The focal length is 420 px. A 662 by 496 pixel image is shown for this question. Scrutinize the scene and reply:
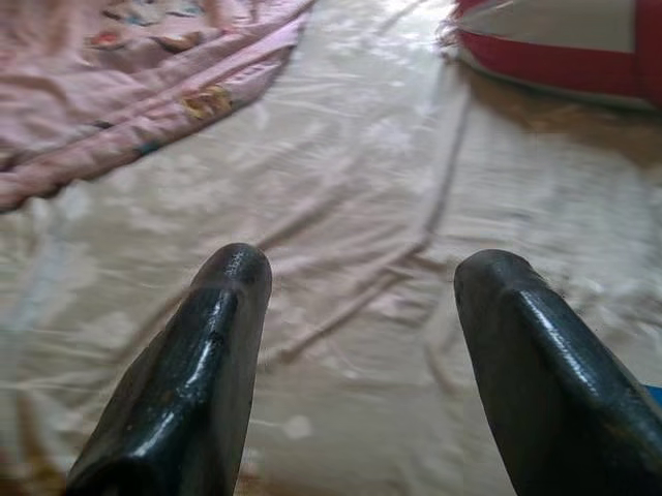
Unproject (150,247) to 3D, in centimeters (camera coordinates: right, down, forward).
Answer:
(-20.5, -0.1, 47.4)

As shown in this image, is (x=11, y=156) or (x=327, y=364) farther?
(x=11, y=156)

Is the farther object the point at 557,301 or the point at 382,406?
the point at 382,406

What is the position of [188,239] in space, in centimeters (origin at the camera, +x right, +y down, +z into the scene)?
(-16.5, -1.1, 48.4)

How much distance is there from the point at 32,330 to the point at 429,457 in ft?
1.277

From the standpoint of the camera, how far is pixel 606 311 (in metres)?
0.433

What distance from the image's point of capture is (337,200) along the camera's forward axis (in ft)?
1.759

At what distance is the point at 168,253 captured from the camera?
0.470 m

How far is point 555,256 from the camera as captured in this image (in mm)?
482

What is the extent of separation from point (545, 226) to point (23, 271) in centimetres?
60.6

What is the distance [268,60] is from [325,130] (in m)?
0.188

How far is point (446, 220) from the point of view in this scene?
51.8 centimetres

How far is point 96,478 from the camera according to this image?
50mm

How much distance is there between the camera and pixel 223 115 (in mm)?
643

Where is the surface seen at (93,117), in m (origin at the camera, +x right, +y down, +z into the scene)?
(-0.329, -0.183, 0.575)

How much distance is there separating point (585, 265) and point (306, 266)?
0.323 m

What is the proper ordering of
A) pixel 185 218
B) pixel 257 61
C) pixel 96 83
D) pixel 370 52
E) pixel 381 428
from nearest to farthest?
pixel 381 428 → pixel 185 218 → pixel 96 83 → pixel 257 61 → pixel 370 52

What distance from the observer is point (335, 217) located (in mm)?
517

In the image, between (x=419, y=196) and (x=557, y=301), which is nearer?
(x=557, y=301)

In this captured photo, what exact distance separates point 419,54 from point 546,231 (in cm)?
46.5

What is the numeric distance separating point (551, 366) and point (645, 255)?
54.8 centimetres

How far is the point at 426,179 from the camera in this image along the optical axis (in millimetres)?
567

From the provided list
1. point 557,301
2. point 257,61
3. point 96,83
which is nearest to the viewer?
point 557,301
